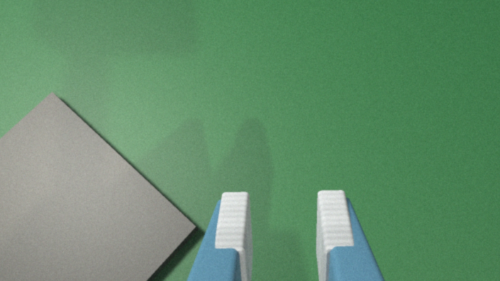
is it lined up with the tile at column 70, row 213 within 5 cm or not
True or false?

false

fingertips to the surface at column 155, row 151 under 5 cm? True or false?

false

Looking at the image, how far left or right of the fingertips is the surface at column 56, row 194 in cm?

9.5 cm left

Along the approach vector, what's the offset from the TCP to the tile at column 70, row 213 in cm?

6.1 cm

